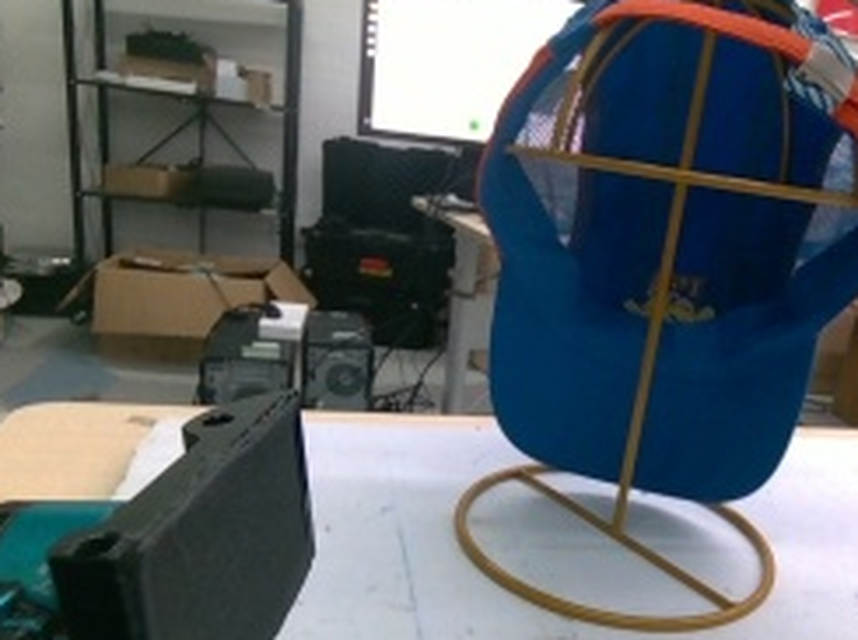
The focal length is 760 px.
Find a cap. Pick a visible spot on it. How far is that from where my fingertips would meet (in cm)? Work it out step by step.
Where the fingertips would meet: at (608, 445), depth ≈ 11.4 cm
Cap: at (677, 326), depth ≈ 37.4 cm
Ahead = object depth - fingertip depth = 37.4 - 11.4 = 26.0 cm
Right of the fingertips ≈ 5.6 cm
Down from the fingertips ≈ -4.1 cm
Straight-line distance = √(ahead² + right² + down²) = √(26.0² + 5.6² + (-4.1)²) = 26.9 cm
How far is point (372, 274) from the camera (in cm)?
291.4
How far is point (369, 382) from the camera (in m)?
1.782
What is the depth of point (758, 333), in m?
0.360
